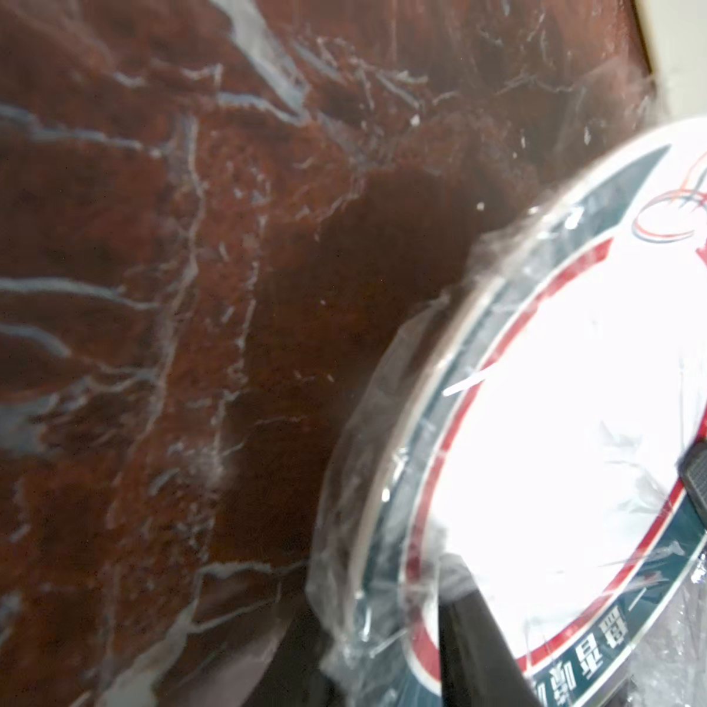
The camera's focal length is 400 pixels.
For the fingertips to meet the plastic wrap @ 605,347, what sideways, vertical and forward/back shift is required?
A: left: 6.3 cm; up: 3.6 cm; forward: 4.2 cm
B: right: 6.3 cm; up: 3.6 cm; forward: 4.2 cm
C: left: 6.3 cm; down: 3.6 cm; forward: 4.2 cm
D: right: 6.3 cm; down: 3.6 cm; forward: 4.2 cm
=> B
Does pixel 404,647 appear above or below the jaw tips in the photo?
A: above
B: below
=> B
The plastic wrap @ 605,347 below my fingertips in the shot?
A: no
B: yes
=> A
